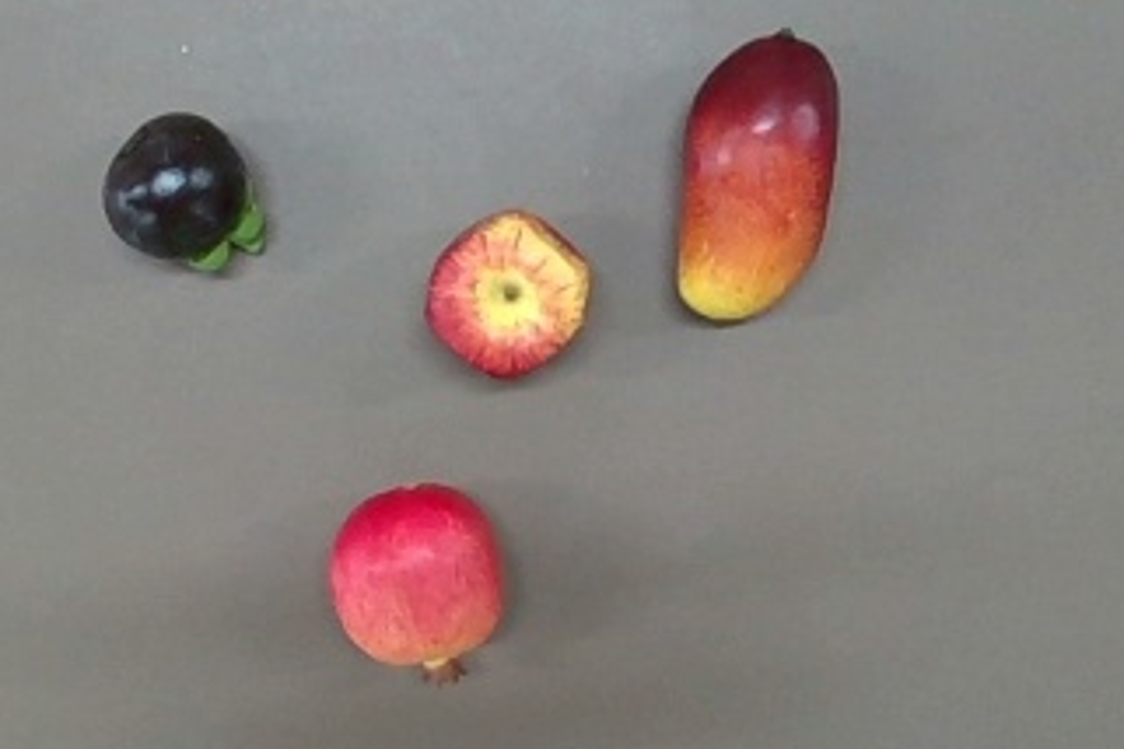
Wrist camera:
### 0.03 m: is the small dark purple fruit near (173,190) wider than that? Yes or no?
Yes.

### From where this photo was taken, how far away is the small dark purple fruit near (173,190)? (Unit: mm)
563 mm.

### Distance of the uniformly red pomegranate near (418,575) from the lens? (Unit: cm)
56.6 cm.

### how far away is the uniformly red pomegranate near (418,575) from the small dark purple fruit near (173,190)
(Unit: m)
0.190 m.

